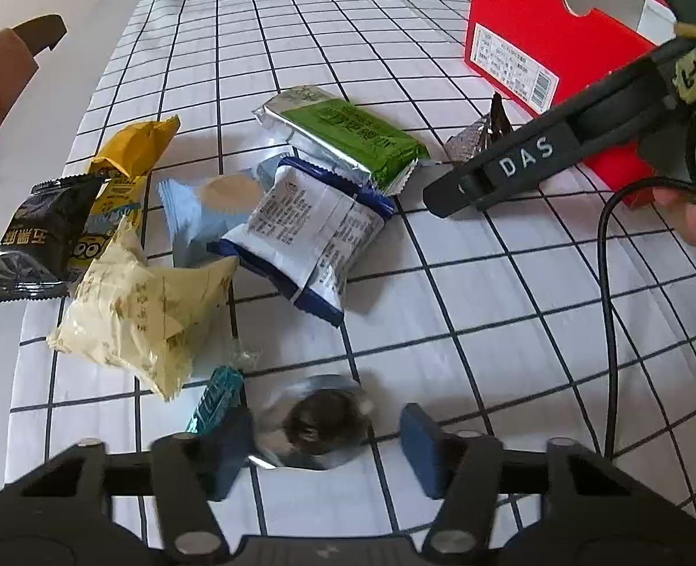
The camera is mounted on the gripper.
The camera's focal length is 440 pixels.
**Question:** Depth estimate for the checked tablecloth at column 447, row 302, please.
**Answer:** 20.3cm

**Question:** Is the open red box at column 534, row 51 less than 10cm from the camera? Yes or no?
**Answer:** No

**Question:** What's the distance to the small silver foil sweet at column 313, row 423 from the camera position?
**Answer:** 14.9cm

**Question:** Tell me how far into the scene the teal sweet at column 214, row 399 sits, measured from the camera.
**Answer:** 16.0cm

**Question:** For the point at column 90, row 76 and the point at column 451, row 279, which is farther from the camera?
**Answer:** The point at column 90, row 76

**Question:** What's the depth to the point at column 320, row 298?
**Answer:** 18.7cm

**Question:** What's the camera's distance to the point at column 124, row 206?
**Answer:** 22.5cm

